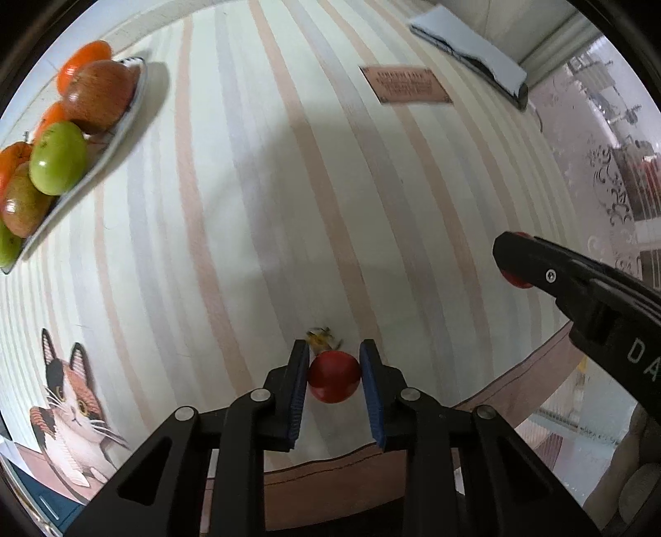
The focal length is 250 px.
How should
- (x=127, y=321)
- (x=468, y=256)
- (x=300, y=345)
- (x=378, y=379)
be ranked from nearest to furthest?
(x=378, y=379) → (x=300, y=345) → (x=127, y=321) → (x=468, y=256)

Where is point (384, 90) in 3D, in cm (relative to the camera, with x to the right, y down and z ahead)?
(4.8, -17.2, 18.0)

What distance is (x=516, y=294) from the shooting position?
193 millimetres

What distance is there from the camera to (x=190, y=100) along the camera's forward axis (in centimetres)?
15.2

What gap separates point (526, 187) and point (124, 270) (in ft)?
1.27

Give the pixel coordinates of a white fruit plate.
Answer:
[120, 132]

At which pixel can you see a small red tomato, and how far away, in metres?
(334, 379), 0.106 metres

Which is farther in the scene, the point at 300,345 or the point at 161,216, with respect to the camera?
the point at 161,216

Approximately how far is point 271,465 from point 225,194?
0.20 meters

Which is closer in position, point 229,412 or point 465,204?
point 229,412

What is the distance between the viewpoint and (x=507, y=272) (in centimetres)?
11.3

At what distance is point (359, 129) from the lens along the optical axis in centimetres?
17.4

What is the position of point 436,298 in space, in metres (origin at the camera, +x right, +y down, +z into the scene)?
(0.078, 0.014, 0.178)

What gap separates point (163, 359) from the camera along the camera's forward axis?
144mm

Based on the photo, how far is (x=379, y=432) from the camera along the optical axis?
66 mm

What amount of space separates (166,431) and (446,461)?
7.7cm

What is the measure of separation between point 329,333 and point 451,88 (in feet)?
0.92

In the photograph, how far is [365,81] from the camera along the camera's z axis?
0.18 metres

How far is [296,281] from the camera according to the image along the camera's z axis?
0.533 feet
